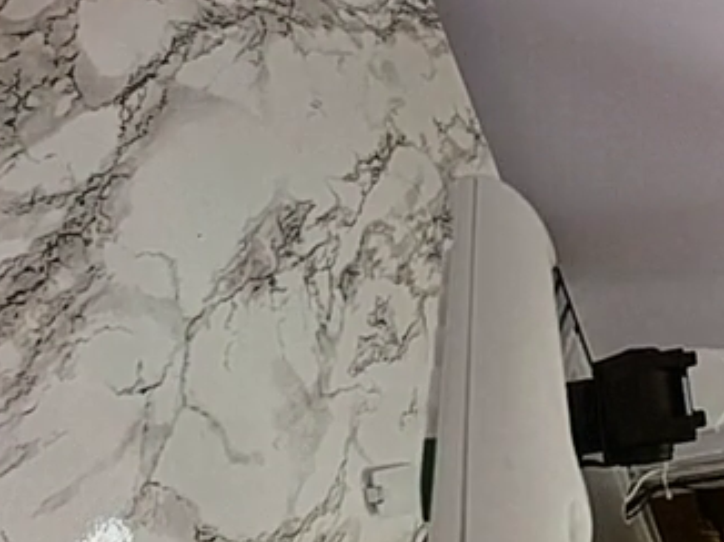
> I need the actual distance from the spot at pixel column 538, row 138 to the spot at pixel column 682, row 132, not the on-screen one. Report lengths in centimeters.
14.3 centimeters
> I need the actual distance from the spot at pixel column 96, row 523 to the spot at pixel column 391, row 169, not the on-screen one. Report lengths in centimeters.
33.2 centimeters
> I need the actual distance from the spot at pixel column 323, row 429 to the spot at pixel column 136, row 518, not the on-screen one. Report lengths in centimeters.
13.6 centimeters
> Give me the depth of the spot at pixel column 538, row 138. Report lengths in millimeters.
716 millimeters
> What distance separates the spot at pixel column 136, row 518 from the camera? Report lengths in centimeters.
28.8 centimeters
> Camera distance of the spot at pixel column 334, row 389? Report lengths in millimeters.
418 millimeters
